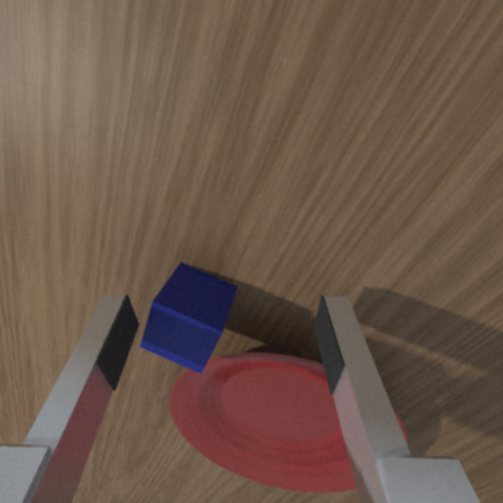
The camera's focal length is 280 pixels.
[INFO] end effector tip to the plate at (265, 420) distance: 124 mm
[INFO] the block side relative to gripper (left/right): left
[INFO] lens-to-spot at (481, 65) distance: 91 mm
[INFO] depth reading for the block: 126 mm
